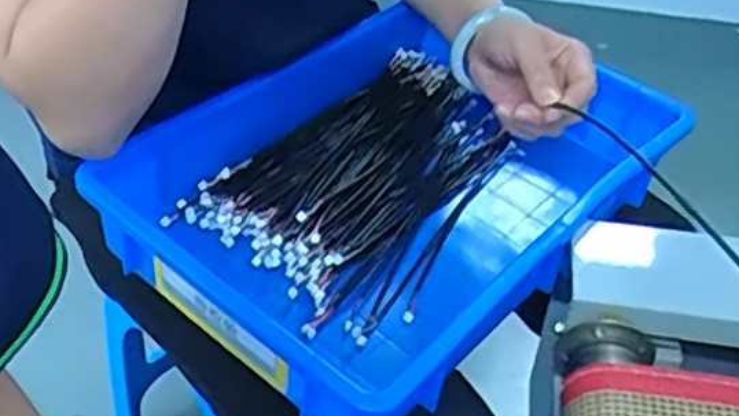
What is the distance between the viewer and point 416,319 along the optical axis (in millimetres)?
613

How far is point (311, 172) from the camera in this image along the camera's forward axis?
711 millimetres

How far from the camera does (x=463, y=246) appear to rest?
68.7 centimetres

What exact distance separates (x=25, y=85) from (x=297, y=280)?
23.0cm

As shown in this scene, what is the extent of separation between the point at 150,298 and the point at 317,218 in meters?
0.143

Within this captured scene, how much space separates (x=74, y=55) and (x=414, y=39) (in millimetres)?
419

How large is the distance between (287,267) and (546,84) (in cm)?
22.7

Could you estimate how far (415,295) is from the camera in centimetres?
64.2

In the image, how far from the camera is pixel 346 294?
0.618 meters

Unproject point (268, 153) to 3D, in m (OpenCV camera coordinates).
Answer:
(-0.086, -0.047, 0.726)

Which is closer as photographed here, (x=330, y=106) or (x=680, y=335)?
(x=680, y=335)

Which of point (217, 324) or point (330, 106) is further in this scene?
point (330, 106)

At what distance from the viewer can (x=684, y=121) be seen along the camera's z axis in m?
0.727

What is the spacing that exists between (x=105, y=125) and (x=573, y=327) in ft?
1.124

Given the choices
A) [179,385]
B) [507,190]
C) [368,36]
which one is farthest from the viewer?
[179,385]

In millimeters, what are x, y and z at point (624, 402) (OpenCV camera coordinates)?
(153, 117, 517)

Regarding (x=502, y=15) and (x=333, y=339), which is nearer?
(x=333, y=339)

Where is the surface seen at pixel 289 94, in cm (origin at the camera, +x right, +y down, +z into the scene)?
(-7.1, -10.0, 75.0)

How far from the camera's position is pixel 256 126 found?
72.3 cm

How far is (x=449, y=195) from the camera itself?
0.724m

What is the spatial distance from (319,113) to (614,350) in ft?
1.130

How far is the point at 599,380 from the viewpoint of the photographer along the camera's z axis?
0.532m

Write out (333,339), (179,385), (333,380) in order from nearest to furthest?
(333,380) → (333,339) → (179,385)
